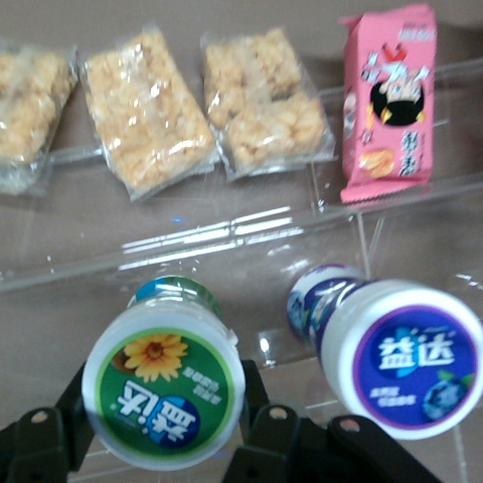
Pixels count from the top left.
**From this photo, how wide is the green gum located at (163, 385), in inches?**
Around 2.1 inches.

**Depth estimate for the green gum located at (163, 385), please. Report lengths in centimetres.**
Around 12.6 centimetres.

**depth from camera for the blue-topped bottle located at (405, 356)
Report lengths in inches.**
Around 5.2 inches.

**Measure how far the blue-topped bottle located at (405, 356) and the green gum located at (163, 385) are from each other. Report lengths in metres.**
Around 0.083 metres.

